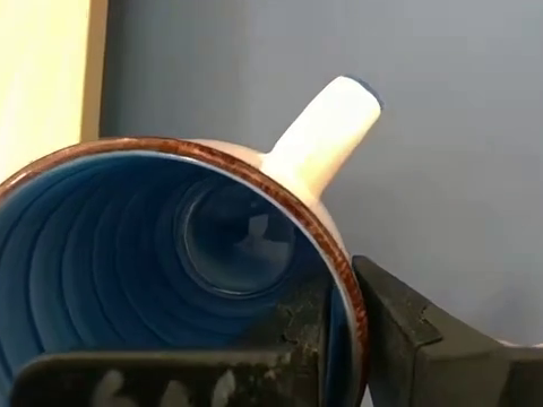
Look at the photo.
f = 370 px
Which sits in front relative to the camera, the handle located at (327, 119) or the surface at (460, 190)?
The handle located at (327, 119)
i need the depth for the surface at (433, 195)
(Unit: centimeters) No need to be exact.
18 centimeters
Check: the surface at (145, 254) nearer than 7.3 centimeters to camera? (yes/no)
No
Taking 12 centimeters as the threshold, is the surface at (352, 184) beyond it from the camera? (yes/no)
Yes
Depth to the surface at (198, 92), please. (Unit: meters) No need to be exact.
0.20 meters
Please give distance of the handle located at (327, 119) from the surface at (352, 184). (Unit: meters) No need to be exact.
0.09 meters
